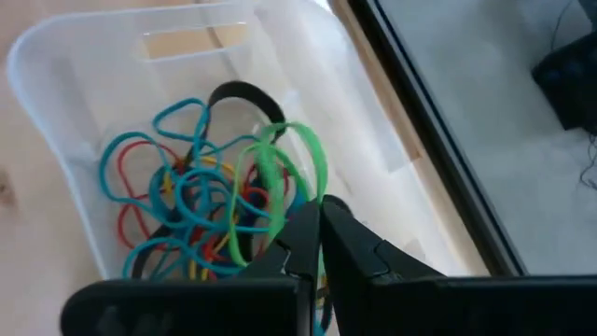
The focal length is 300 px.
lens-to-spot at (517,49) distance (inches):
82
distance camera to the spot at (438,191) (inches):
10
the bin @ (56,56) observed depth (inches):
7
